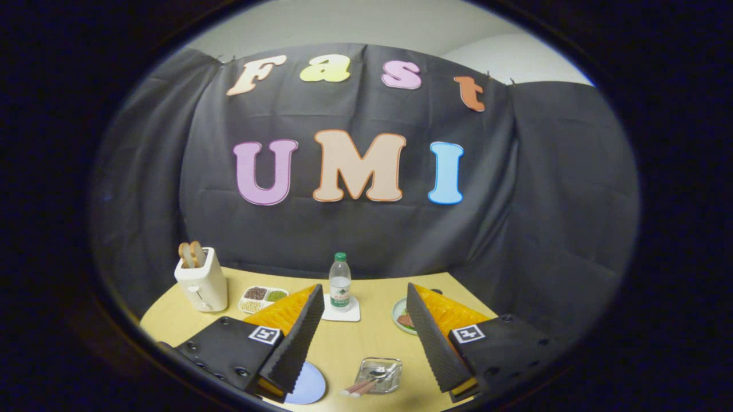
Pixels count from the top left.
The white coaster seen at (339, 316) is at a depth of 0.480 meters.
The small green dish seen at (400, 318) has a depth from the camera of 0.469 meters.
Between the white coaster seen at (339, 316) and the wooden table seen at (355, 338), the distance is 0.104 meters.
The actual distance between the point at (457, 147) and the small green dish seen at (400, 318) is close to 0.787 meters.
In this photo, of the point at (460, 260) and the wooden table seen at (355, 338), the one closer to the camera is the wooden table seen at (355, 338).
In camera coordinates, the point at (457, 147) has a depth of 0.711 meters.
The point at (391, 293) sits 0.632 meters from the camera.
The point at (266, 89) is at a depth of 0.534 meters.
